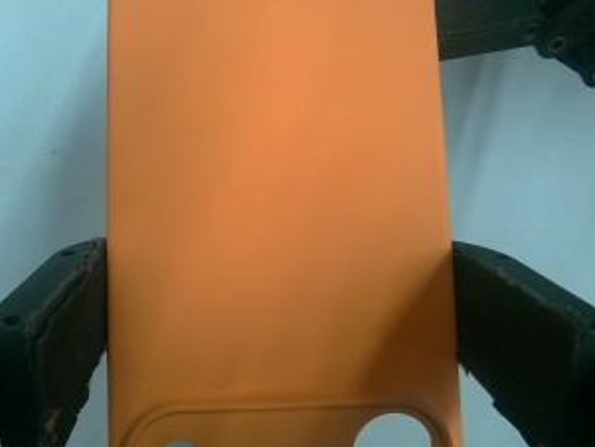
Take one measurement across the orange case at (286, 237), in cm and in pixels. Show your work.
Real size ≈ 6.7 cm
Opposite edges: (109, 237), (449, 237)
Size in pixels = 449 - 109 = 340 px
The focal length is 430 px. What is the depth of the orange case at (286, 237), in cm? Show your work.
Distance from the camera = focal length * real size / size in pixels = 430 * 6.7 / 340 = 8.5 cm
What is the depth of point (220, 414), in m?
0.080
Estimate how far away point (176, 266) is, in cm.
8.3
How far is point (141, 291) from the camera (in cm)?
8.3
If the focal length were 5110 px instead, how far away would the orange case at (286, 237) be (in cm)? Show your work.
Distance from the camera = focal length * real size / size in pixels = 5110 * 6.7 / 340 = 100.7 cm
